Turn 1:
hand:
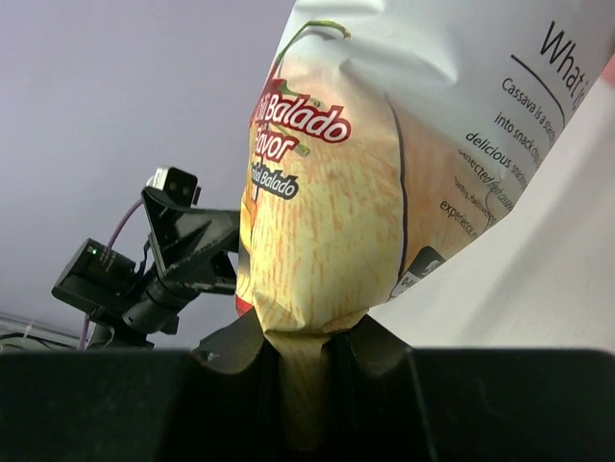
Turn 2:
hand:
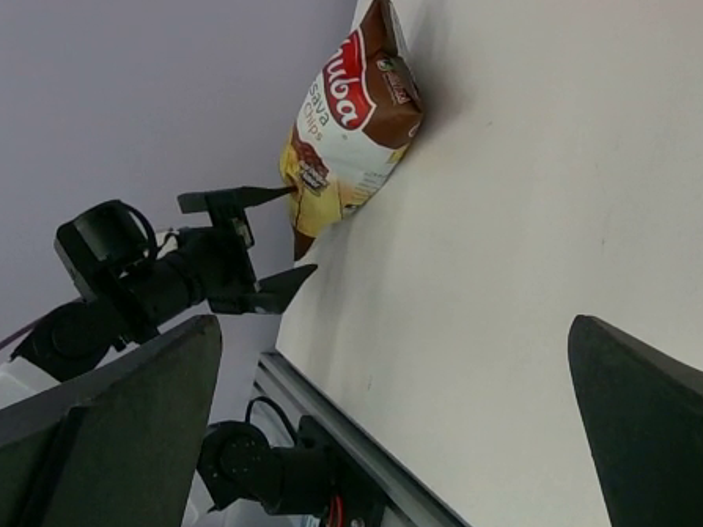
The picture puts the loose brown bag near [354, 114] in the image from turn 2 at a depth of 57.3cm.
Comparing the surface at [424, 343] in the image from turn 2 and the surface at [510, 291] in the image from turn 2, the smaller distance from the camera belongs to the surface at [510, 291] in the image from turn 2.
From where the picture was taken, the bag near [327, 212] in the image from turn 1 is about 8.6cm away.
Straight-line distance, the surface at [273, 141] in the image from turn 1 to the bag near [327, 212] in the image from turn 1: 2.4cm.
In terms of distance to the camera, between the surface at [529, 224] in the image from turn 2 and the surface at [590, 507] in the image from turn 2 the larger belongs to the surface at [529, 224] in the image from turn 2.
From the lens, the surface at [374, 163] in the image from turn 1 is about 8.7cm away.
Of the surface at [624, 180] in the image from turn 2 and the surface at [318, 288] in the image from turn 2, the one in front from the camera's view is the surface at [624, 180] in the image from turn 2.
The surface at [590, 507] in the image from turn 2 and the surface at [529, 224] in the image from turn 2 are 19.1cm apart.
